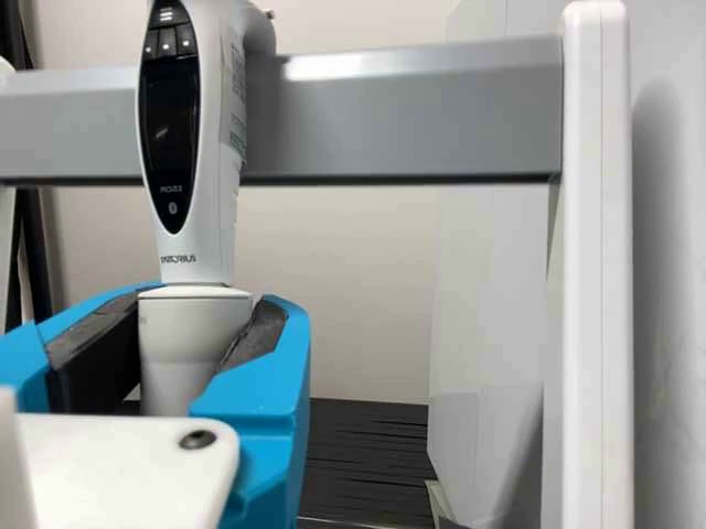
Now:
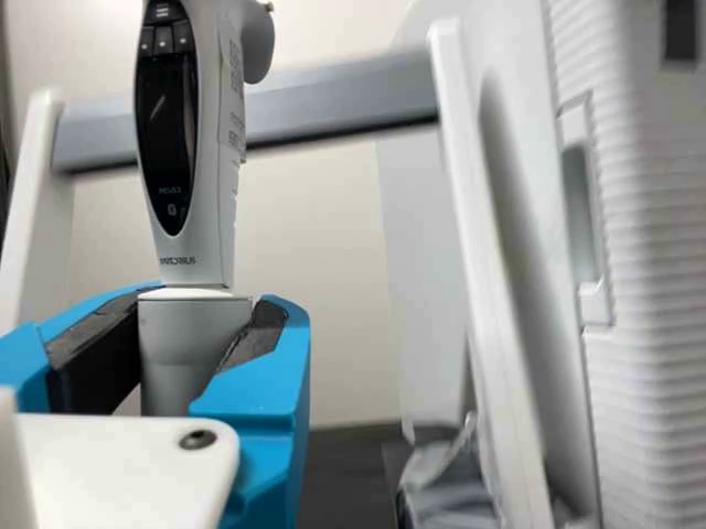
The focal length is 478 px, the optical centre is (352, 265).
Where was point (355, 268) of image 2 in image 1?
[399, 227]
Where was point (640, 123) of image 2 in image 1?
out of view
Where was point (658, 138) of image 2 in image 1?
out of view
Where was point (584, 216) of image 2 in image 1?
out of view
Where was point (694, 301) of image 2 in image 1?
out of view
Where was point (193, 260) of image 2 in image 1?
moved
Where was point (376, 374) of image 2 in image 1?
[408, 343]
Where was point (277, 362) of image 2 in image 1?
on the gripper
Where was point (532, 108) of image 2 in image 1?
out of view
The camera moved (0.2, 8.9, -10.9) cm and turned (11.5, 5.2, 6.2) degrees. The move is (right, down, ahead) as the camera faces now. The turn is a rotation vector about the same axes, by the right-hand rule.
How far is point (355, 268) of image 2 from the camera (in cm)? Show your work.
Same point in image 1: (399, 227)
Lens distortion: small
Corrected for the turn = (399, 227) rotated by (-11.5, -5.2, -6.2) degrees = (356, 321)
Parallax in y = 321 - 268 = 53 px
Pixels from centre = 321 - 265 = 56 px
Depth = (focal length × move down - pixels from centre × move ahead) / parallax = (478 × 8.9 - 56 × (-10.9)) / 53 = (4254.2 - (-610.4)) / 53 = 4864.6 / 53 = 91.8 cm
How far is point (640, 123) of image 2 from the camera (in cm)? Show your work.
Same point in image 1: out of view, so can't triangulate
Depth by eye ≈ 21.5 cm
